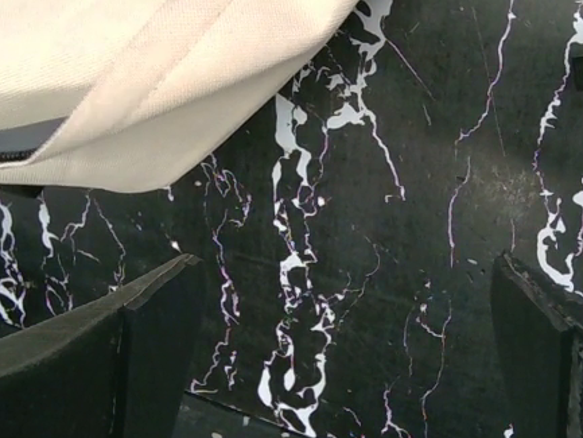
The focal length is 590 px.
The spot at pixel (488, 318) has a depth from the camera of 0.271 metres.
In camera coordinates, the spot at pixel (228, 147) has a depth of 0.308 metres.
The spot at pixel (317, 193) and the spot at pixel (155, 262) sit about 0.117 metres from each other.
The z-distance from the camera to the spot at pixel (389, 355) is 0.304 metres.
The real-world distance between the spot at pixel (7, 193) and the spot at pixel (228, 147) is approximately 0.170 metres.
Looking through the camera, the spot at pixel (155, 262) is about 0.356 metres away.
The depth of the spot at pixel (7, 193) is 0.394 metres.
